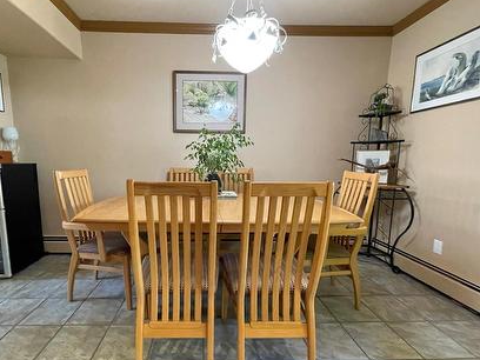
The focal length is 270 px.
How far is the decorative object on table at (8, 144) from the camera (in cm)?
271.1
